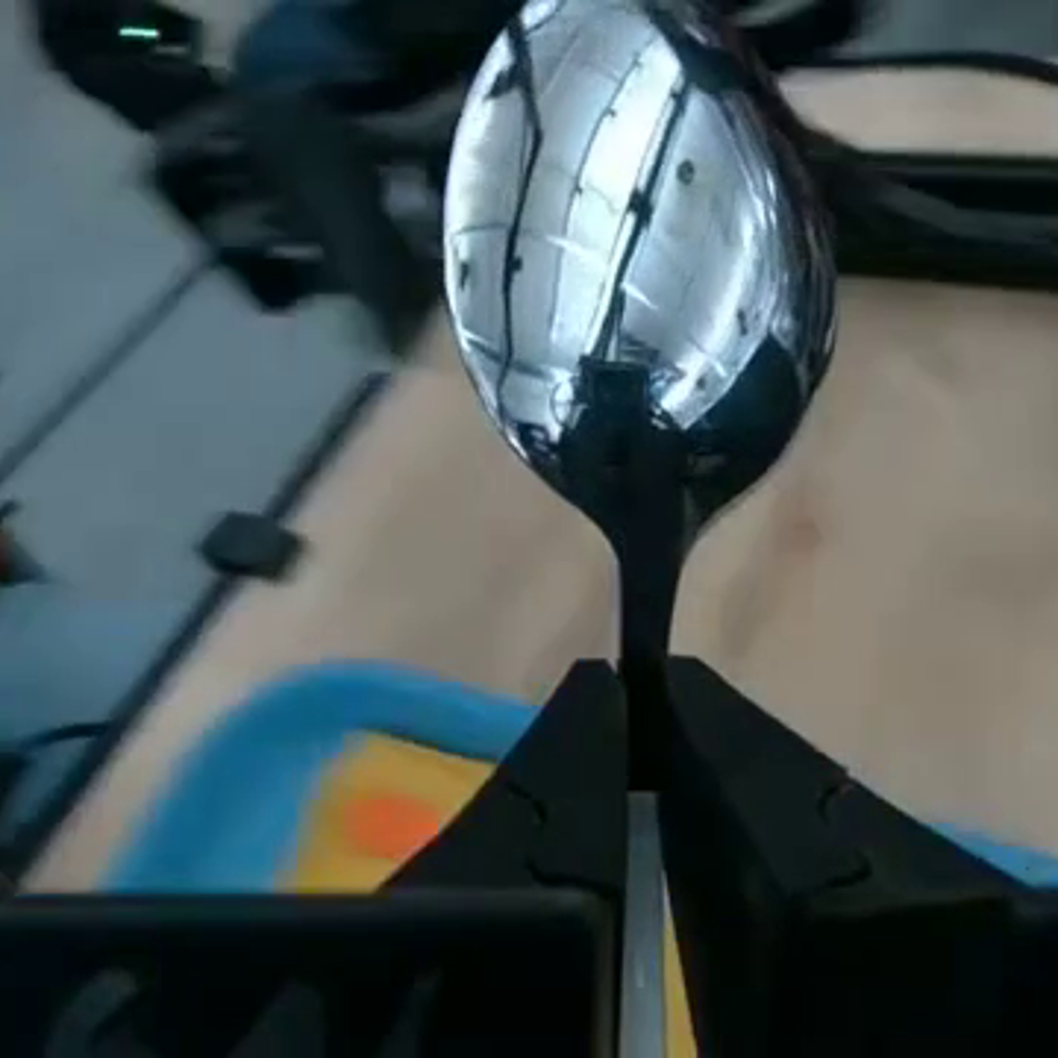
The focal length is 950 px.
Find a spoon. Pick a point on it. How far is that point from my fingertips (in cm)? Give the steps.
Where the fingertips would meet: pixel (628, 694), depth ≈ 10.9 cm
Spoon: pixel (633, 239), depth ≈ 10.5 cm
Ahead = object depth − fingertip depth = 10.5 − 10.9 = -0.4 cm
Right of the fingertips ≈ 0.0 cm
Down from the fingertips ≈ -5.1 cm
Straight-line distance = √(ahead² + right² + down²) = √((-0.4)² + 0.0² + (-5.1)²) = 5.1 cm
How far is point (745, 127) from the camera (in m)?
0.106
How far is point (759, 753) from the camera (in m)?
0.079
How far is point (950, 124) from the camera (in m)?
0.500
